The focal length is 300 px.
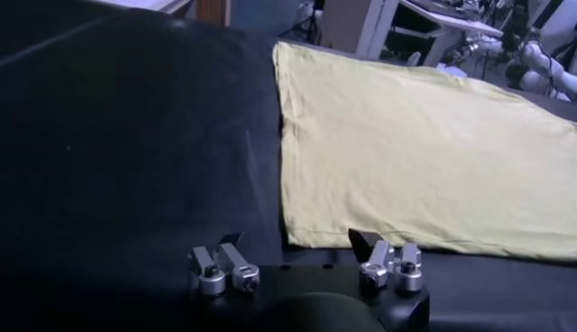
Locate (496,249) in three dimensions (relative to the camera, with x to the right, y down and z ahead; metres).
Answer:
(0.195, 0.077, 0.275)

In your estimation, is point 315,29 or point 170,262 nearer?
point 170,262

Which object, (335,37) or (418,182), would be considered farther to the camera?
(335,37)

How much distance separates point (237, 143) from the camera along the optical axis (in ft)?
1.07

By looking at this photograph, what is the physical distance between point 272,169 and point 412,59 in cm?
316.5

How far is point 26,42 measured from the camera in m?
0.40

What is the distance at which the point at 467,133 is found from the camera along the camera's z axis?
0.45 meters

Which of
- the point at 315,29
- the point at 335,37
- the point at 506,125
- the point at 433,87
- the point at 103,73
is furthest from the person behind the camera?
the point at 315,29

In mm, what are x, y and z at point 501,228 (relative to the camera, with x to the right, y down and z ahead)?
(218, 63, 300)

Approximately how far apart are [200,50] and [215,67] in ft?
0.23

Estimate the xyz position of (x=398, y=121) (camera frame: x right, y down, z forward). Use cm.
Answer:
(16.2, -6.7, 43.8)

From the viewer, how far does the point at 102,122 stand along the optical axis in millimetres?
308

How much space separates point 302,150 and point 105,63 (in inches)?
11.87

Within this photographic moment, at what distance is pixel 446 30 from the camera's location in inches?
56.50

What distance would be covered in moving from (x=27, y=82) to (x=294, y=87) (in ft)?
1.08

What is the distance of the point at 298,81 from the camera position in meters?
0.47

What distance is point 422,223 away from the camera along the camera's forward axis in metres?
0.28

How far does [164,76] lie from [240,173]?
218 millimetres

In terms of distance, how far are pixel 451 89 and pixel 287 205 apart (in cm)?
49.4

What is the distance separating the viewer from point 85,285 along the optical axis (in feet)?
0.61

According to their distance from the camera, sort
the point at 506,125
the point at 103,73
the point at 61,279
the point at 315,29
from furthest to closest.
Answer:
the point at 315,29 > the point at 506,125 > the point at 103,73 > the point at 61,279

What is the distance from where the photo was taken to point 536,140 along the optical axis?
486 mm
